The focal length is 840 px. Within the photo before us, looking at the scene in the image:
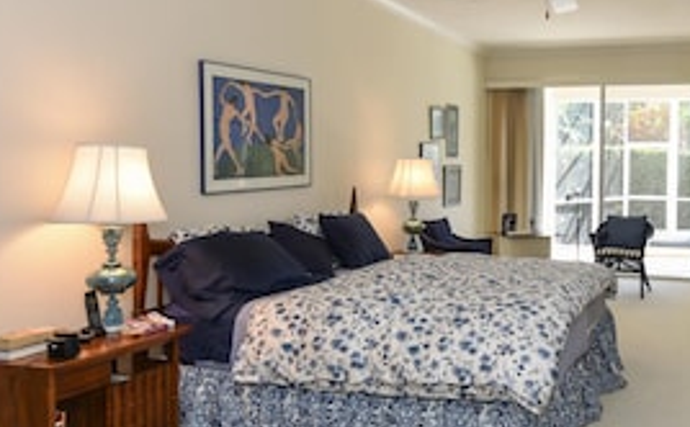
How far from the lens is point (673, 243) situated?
9672 millimetres

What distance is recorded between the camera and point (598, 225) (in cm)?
960

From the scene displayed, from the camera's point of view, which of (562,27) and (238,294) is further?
(562,27)

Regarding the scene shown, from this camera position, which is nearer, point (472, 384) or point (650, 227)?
point (472, 384)

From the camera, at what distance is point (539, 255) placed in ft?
26.7

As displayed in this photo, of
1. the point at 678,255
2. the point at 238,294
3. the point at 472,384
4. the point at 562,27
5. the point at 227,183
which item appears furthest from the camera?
the point at 678,255

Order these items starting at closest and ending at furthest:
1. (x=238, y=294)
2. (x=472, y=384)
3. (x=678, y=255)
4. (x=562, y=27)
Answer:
1. (x=472, y=384)
2. (x=238, y=294)
3. (x=562, y=27)
4. (x=678, y=255)

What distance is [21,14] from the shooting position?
3.60m

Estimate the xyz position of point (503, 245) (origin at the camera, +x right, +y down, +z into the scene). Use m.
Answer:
(1.60, 0.33, 8.28)

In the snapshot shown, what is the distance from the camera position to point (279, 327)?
3.80 meters

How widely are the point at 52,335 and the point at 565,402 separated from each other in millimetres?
2222

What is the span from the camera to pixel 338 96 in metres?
6.27

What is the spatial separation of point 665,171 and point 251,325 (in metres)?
7.12

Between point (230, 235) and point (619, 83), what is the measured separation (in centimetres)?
607

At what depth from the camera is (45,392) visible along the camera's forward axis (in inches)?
125

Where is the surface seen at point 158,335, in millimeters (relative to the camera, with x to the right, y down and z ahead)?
(-782, 529, 3721)

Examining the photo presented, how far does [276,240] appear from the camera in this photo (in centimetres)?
495

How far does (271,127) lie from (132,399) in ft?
7.09

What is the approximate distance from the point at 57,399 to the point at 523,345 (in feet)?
5.88

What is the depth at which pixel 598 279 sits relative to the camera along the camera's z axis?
4742 mm

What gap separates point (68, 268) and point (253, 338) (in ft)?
2.83

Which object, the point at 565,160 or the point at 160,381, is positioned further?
the point at 565,160

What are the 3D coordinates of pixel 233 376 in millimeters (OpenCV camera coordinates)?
(-497, 752, 3918)
